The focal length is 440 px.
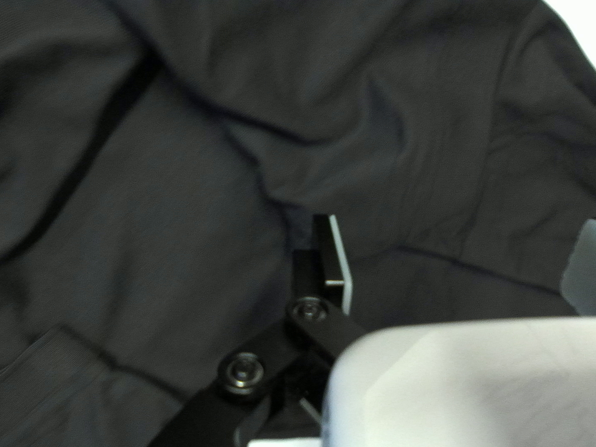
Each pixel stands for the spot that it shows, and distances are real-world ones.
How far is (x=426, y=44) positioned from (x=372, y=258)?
121mm

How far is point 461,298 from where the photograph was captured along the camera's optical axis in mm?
308

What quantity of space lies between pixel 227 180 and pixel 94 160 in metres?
0.06

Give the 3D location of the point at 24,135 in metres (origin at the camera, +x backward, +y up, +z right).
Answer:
(-0.164, 0.034, -0.107)

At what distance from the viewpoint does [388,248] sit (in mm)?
268

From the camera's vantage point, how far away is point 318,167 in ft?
0.70

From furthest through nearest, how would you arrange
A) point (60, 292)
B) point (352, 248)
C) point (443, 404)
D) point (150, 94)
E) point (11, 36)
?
point (352, 248)
point (60, 292)
point (150, 94)
point (11, 36)
point (443, 404)

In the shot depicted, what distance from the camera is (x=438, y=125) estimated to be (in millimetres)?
232

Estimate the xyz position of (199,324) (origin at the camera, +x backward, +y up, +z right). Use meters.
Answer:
(-0.245, -0.057, -0.056)

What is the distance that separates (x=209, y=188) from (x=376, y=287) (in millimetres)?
126

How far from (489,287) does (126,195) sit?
0.25 metres

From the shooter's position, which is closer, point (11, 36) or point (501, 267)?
point (11, 36)

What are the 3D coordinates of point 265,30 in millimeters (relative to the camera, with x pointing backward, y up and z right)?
(-174, 77, -13)

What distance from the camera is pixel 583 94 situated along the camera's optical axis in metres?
0.26

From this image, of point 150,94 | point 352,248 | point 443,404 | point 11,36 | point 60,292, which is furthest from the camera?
point 352,248

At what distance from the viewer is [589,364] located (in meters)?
0.07

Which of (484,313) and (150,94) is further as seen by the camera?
(484,313)

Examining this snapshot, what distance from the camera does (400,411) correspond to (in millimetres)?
68

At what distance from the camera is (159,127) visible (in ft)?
0.64

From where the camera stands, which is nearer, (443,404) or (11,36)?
(443,404)

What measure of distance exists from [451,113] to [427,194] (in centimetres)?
4.5

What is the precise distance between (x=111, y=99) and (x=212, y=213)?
2.89 inches

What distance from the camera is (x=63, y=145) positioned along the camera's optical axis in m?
0.17
